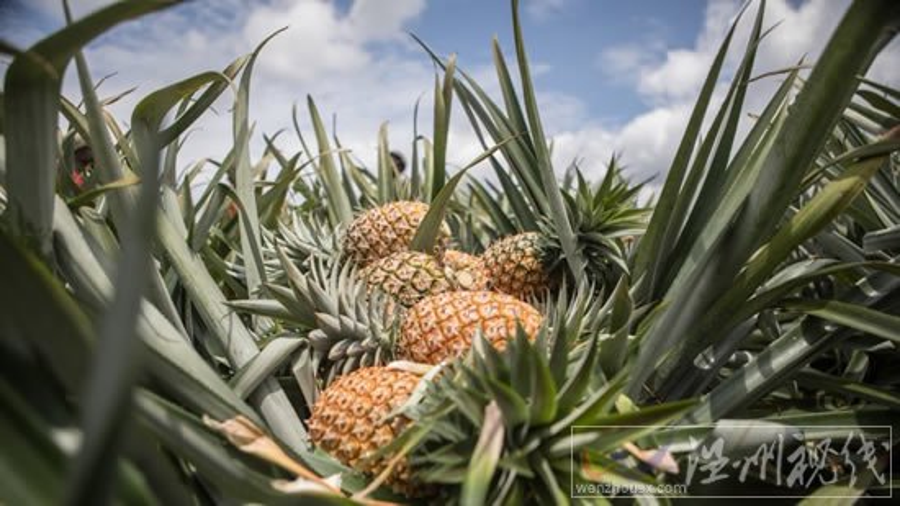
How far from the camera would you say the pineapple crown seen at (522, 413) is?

Approx. 56.9cm.

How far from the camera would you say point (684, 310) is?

Approx. 68.1cm.

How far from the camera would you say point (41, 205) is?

Approx. 59.9cm.

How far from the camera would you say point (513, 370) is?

Approx. 59.4cm.

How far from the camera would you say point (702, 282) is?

Approx. 67.2cm.

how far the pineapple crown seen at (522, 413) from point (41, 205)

Approx. 47.3cm.

